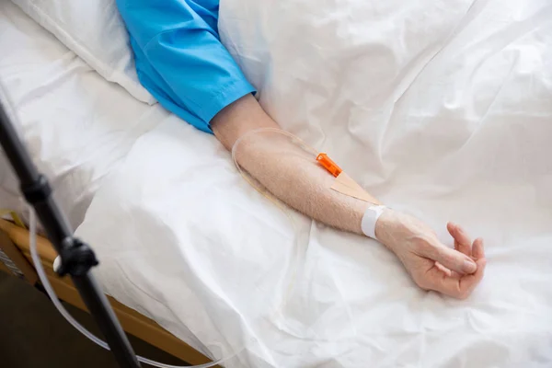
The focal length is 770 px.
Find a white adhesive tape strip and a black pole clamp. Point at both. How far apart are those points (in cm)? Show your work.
White adhesive tape strip: pixel (371, 220), depth: about 126.7 cm
Black pole clamp: pixel (75, 258), depth: about 88.4 cm
Gap in the image plane: about 38.5 cm
Depth gap = 126.7 - 88.4 = 38.3 cm
Straight-line distance = sqrt(gap in the image plane^2 + depth gap^2) = sqrt(38.5^2 + 38.3^2) = 54.3 cm
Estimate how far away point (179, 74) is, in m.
1.41
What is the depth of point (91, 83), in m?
1.49
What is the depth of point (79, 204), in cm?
138.5
